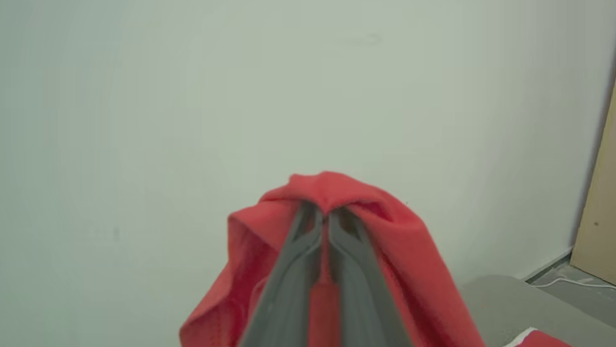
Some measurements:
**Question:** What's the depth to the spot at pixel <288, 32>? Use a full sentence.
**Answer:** From the viewpoint of this photo, the spot at pixel <288, 32> is 45cm away.

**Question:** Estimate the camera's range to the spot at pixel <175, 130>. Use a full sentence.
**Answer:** From the viewpoint of this photo, the spot at pixel <175, 130> is 42cm away.

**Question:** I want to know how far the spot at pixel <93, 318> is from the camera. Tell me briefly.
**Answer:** The spot at pixel <93, 318> sits 43cm from the camera.

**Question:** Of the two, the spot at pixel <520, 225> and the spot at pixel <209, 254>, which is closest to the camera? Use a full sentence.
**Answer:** The nearer to the camera, of the spot at pixel <520, 225> and the spot at pixel <209, 254>, is the spot at pixel <209, 254>.

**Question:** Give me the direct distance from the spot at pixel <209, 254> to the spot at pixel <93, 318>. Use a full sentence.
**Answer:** The Euclidean distance from the spot at pixel <209, 254> to the spot at pixel <93, 318> measures 17cm.

